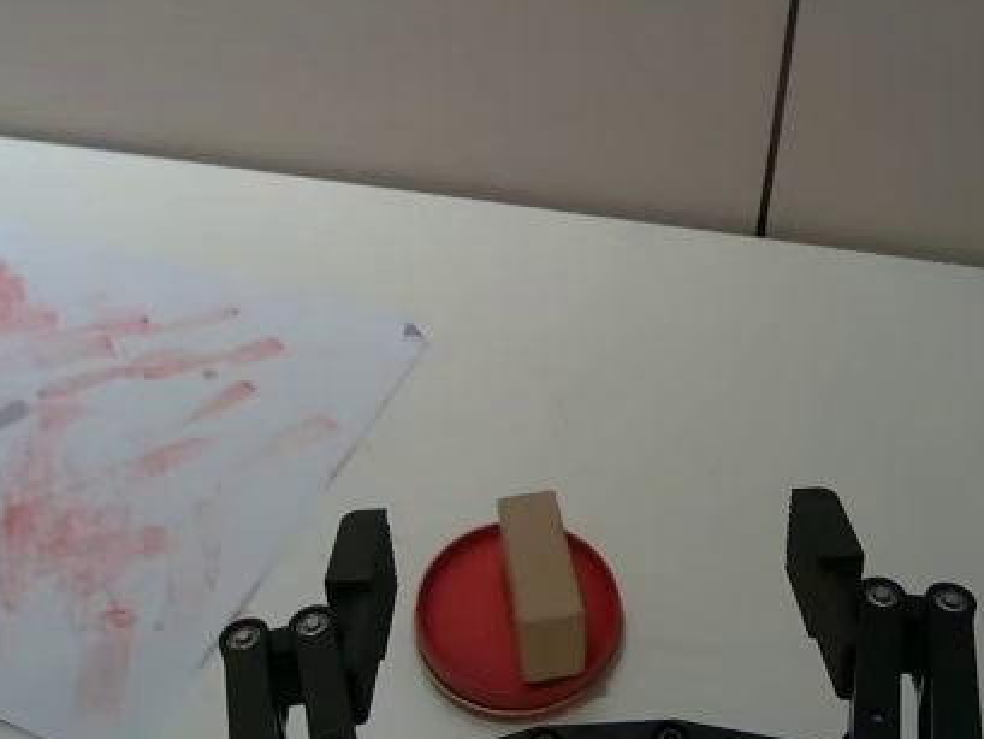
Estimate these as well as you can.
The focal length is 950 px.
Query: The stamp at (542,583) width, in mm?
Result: 19 mm
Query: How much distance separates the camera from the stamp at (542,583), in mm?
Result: 264 mm
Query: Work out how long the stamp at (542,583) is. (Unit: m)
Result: 0.053 m
